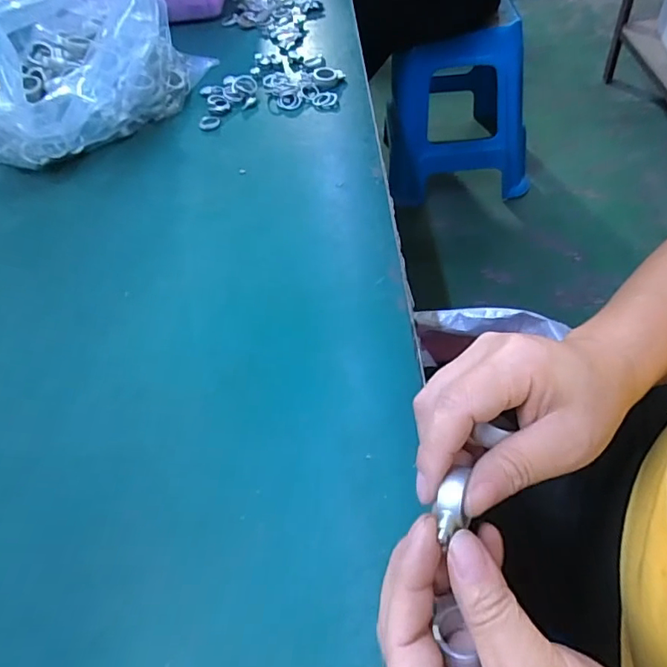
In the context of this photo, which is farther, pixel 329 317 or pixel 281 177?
pixel 281 177

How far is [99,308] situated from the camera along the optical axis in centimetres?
39.6

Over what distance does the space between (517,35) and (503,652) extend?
1179 millimetres

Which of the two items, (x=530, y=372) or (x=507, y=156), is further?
(x=507, y=156)

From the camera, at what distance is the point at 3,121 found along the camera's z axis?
16.69 inches

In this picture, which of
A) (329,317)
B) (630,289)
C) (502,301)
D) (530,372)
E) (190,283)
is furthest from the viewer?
(502,301)

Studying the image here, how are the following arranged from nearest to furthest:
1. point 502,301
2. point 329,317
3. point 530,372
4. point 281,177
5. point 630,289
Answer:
1. point 530,372
2. point 630,289
3. point 329,317
4. point 281,177
5. point 502,301

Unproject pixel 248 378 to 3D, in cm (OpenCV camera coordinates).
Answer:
(-5.2, 2.6, 34.2)

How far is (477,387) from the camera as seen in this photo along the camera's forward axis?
212 millimetres

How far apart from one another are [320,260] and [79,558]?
8.90 inches

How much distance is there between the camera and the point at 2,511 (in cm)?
32.1

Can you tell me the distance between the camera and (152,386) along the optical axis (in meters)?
0.352

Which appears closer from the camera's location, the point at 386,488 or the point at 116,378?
the point at 386,488

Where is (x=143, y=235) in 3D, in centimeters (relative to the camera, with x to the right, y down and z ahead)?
(-15.5, -8.6, 43.3)

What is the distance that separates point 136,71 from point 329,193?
24.6cm

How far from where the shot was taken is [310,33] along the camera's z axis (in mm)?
583

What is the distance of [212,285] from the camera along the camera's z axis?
0.393m

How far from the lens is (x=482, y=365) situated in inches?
8.64

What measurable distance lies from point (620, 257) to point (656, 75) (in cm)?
53.4

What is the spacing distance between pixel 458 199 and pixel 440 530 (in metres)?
1.221

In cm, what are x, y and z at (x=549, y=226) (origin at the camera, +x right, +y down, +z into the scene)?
(59.4, -29.3, 125.2)

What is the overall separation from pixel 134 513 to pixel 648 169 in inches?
56.57

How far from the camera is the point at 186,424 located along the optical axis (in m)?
0.332
